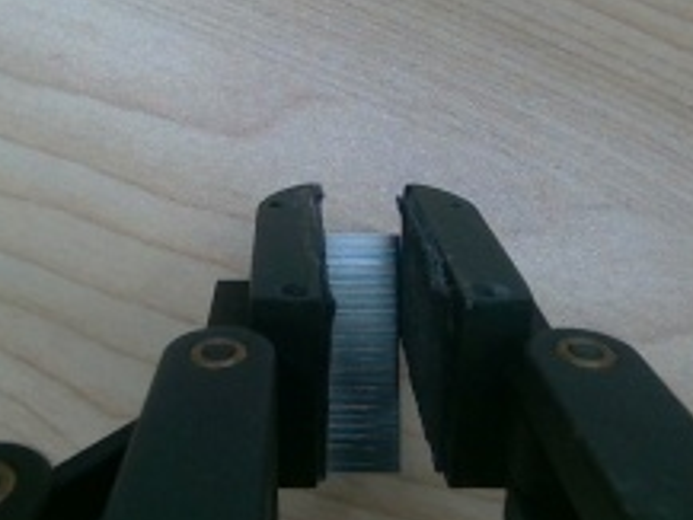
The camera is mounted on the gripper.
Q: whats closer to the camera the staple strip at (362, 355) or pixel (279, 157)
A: the staple strip at (362, 355)
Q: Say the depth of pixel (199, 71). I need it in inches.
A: 4.9 inches
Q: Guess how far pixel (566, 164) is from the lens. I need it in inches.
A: 5.0 inches
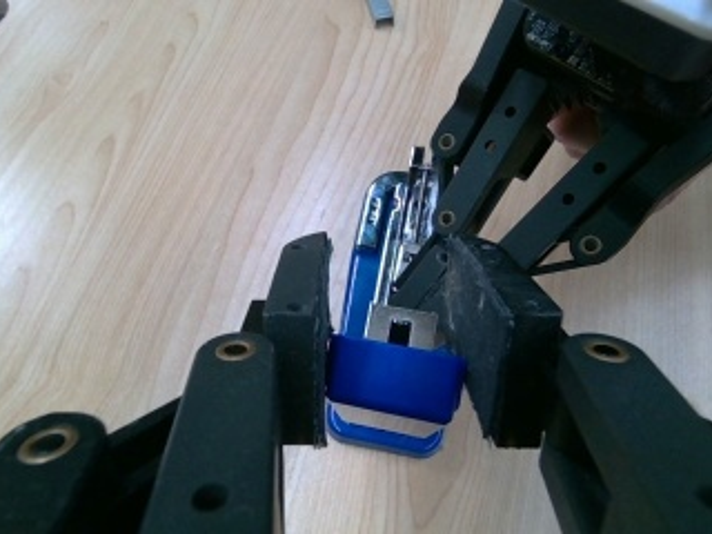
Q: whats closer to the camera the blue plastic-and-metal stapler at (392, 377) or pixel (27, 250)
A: the blue plastic-and-metal stapler at (392, 377)
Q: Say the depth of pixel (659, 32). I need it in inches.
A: 3.4 inches
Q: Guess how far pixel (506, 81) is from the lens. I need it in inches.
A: 5.5 inches
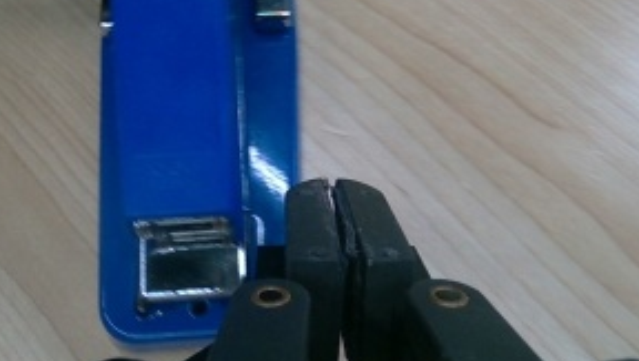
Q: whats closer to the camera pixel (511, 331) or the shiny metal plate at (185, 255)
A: pixel (511, 331)
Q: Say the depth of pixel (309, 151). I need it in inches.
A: 5.4 inches
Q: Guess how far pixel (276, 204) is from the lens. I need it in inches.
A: 4.5 inches
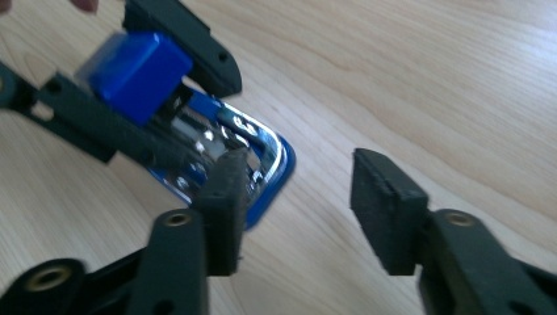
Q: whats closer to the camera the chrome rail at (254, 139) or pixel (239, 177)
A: pixel (239, 177)
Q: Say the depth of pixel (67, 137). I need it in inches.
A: 2.9 inches
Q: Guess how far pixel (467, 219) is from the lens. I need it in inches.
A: 2.5 inches
